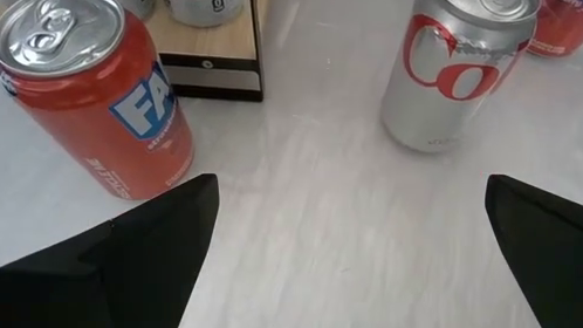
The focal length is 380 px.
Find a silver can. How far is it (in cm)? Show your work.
Position in the image: (459, 56)
Edge pixels: (410, 20), (499, 83)
Span in pixels = sqrt((499 - 410)^2 + (83 - 20)^2) = 109 px
Real span: about 6.0 cm
Depth = focal length * real span / span in pixels = 380 * 6.0 / 109 = 20.9 cm
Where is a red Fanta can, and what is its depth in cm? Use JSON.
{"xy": [90, 84], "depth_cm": 15.4}
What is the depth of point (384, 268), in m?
0.23
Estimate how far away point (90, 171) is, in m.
0.21
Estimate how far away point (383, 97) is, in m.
0.31
